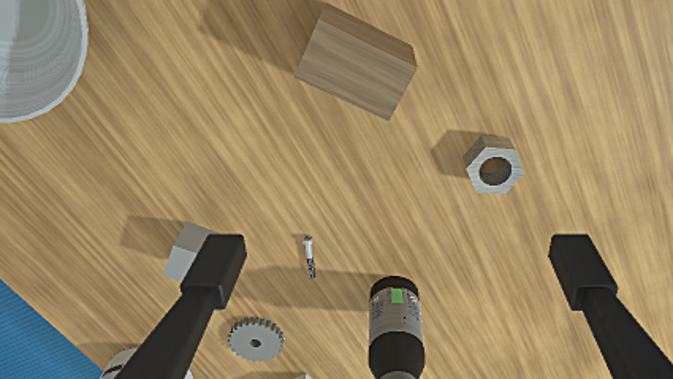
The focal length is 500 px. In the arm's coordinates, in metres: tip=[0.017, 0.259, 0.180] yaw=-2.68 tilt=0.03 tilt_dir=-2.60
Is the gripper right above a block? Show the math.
Block: pixel (357, 62)
Where the gripper would land: (387, 63)
Gap right in the image ≈ -0.017 m
Gap up in the image ≈ 0.001 m
Image right, in the arm's axes = (cos(yaw), sin(yaw)) = (cos(-2.68), sin(-2.68)) = (-0.895, -0.445)
Image up, in the arm's axes = (-sin(yaw), cos(yaw)) = (0.445, -0.895)
Move = gap right × image right + gap up × image up = -0.017 × (-0.895, -0.445) + 0.001 × (0.445, -0.895) = (0.016, 0.007) m
Goal = tip + move = (0.017, 0.259) + (0.016, 0.007) = (0.033, 0.266) m
Length of the move = √(0.016² + 0.007²) = 0.017 m
Lined up (within 0.02 m)? 0.017 < 0.02, so yes
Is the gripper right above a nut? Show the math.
Nut: pixel (499, 176)
Where the gripper would land: (387, 63)
Gap right in the image ≈ 0.087 m
Gap up in the image ≈ -0.103 m
Image right, in the arm's axes = (cos(yaw), sin(yaw)) = (cos(-2.68), sin(-2.68)) = (-0.895, -0.445)
Image up, in the arm's axes = (-sin(yaw), cos(yaw)) = (0.445, -0.895)
Move = gap right × image right + gap up × image up = 0.087 × (-0.895, -0.445) + (-0.103) × (0.445, -0.895) = (-0.124, 0.053) m
Goal = tip + move = (0.017, 0.259) + (-0.124, 0.053) = (-0.107, 0.312) m
Length of the move = √((-0.124)² + 0.053²) = 0.135 m
Lined up (within 0.02 m)? 0.135 ≥ 0.02, so no
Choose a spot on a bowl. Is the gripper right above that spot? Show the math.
Bowl: pixel (2, 5)
Where the gripper would land: (387, 63)
Gap right in the image ≈ -0.253 m
Gap up in the image ≈ 0.030 m
Image right, in the arm's axes = (cos(yaw), sin(yaw)) = (cos(-2.68), sin(-2.68)) = (-0.895, -0.445)
Image up, in the arm's axes = (-sin(yaw), cos(yaw)) = (0.445, -0.895)
Move = gap right × image right + gap up × image up = -0.253 × (-0.895, -0.445) + 0.030 × (0.445, -0.895) = (0.240, 0.086) m
Goal = tip + move = (0.017, 0.259) + (0.240, 0.086) = (0.257, 0.345) m
Length of the move = √(0.240² + 0.086²) = 0.255 m
Lined up (within 0.02 m)? 0.255 ≥ 0.02, so no
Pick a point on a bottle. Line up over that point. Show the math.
Bottle: pixel (396, 343)
Where the gripper would land: (387, 63)
Gap right in the image ≈ 0.004 m
Gap up in the image ≈ -0.209 m
Image right, in the arm's axes = (cos(yaw), sin(yaw)) = (cos(-2.68), sin(-2.68)) = (-0.895, -0.445)
Image up, in the arm's axes = (-sin(yaw), cos(yaw)) = (0.445, -0.895)
Move = gap right × image right + gap up × image up = 0.004 × (-0.895, -0.445) + (-0.209) × (0.445, -0.895) = (-0.097, 0.185) m
Goal = tip + move = (0.017, 0.259) + (-0.097, 0.185) = (-0.080, 0.444) m
Length of the move = √((-0.097)² + 0.185²) = 0.209 m
Lined up before the move (within 0.02 m)? 0.209 ≥ 0.02, so no
